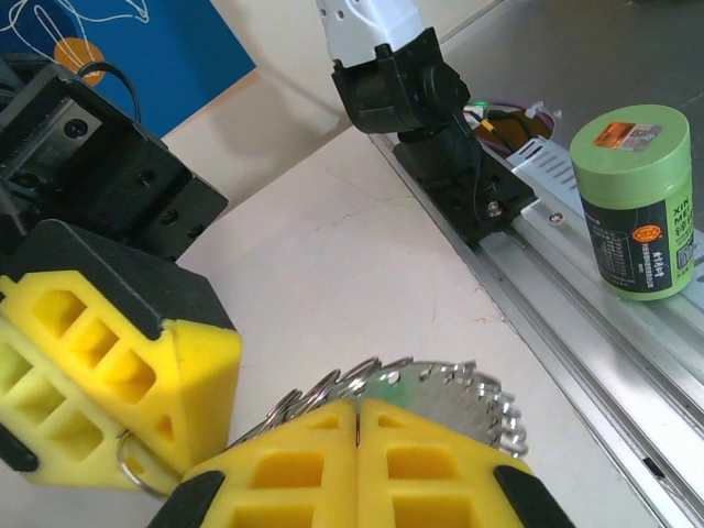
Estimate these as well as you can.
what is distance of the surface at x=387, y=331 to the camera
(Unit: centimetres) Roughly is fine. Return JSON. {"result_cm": 35}
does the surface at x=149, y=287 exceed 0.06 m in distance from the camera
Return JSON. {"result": true}
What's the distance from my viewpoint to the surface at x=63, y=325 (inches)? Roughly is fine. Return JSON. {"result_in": 4}
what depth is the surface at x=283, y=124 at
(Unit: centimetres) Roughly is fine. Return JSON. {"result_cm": 68}
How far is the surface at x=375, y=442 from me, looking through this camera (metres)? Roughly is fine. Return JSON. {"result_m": 0.07}
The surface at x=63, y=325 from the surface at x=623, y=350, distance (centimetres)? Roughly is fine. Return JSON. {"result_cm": 27}
